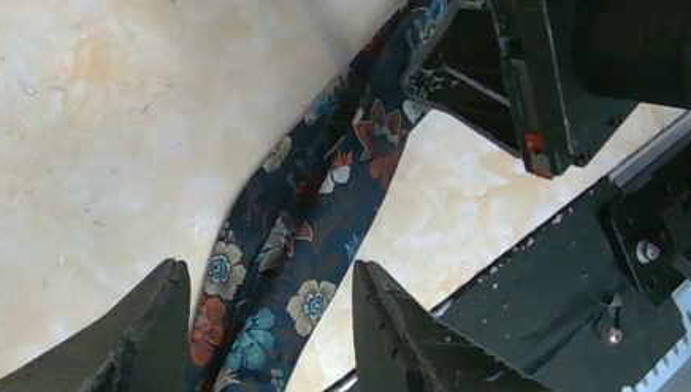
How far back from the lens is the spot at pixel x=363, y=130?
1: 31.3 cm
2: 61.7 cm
1
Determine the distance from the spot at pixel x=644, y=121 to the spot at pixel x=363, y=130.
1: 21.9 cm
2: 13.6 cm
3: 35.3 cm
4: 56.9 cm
1
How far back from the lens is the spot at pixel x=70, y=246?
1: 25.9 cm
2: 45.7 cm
1
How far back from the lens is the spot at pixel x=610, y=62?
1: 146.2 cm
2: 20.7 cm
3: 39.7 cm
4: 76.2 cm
2
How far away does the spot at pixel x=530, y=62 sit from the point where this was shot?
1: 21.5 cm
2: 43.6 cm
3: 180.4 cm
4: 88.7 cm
1
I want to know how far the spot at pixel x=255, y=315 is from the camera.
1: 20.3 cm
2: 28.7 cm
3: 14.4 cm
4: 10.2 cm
2
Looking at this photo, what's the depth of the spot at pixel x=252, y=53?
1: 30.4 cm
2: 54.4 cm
1
